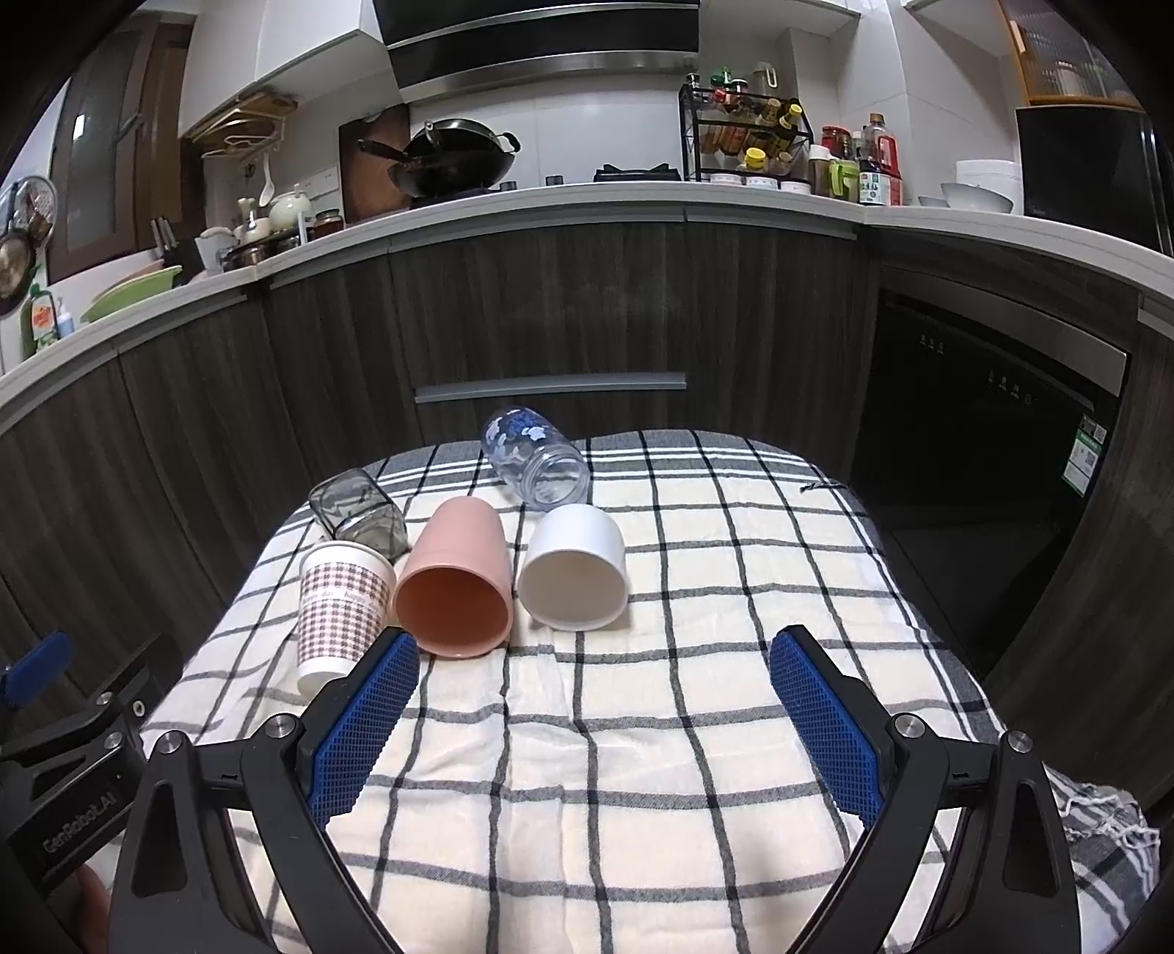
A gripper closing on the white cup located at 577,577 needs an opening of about 61 mm.
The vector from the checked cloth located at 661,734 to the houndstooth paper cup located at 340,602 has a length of 198 mm.
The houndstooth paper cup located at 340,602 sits 234 mm from the camera.
